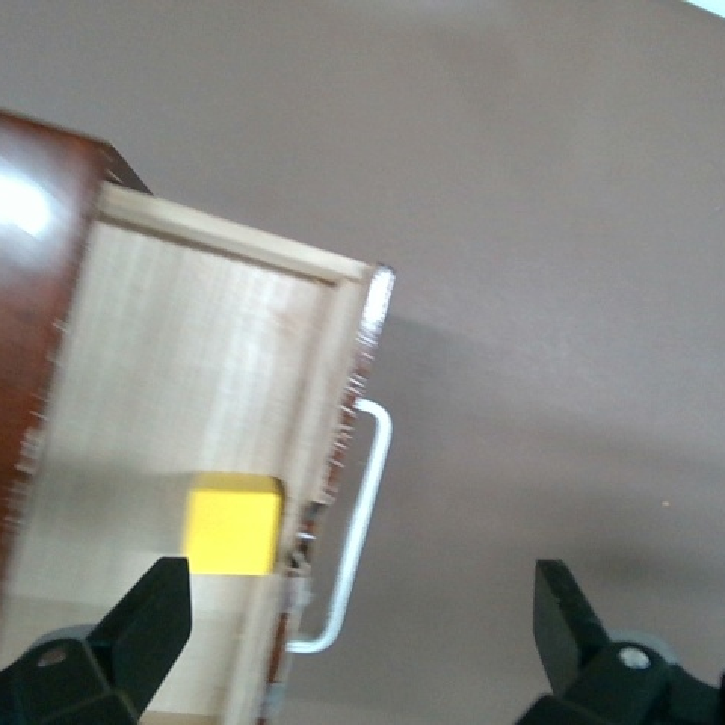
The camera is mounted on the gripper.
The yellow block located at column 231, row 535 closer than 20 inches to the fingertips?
Yes

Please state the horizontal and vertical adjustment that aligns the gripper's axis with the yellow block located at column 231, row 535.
Left by 3.4 inches, then down by 1.9 inches

